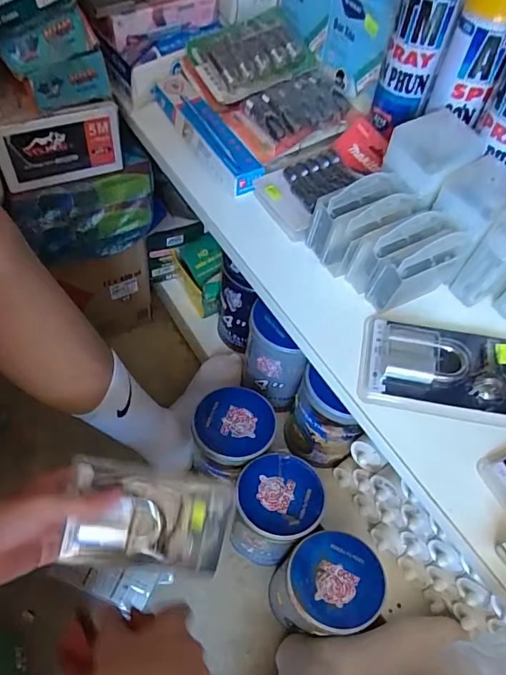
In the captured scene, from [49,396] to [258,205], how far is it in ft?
0.998

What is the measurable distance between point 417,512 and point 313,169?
0.406 m

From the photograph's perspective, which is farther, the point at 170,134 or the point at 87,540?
the point at 170,134

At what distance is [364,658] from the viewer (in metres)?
0.452

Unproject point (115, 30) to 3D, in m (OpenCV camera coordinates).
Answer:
(-0.168, -0.333, 0.611)

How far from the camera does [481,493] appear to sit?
0.353m

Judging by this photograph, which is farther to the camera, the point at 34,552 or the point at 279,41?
the point at 279,41

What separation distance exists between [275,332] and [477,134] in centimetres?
28.4

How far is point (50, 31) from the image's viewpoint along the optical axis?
0.527 meters

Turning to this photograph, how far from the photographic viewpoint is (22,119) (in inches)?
21.85

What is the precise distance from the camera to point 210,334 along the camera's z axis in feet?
2.714

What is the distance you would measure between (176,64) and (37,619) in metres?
0.742

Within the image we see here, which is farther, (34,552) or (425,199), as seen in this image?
(425,199)

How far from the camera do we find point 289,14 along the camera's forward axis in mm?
673

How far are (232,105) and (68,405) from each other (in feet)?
1.301

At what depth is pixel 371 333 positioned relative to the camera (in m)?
0.443

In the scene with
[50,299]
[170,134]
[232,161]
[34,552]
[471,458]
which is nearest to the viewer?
[34,552]

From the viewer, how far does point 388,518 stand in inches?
22.10

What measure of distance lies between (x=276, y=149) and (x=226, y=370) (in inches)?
12.48

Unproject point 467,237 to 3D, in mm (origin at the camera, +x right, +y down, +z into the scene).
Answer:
(181, -72, 438)

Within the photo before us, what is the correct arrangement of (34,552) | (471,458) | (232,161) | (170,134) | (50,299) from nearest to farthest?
1. (34,552)
2. (471,458)
3. (50,299)
4. (232,161)
5. (170,134)

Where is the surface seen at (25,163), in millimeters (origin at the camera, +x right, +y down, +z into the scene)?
(-279, -191, 579)

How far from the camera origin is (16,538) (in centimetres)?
29.0
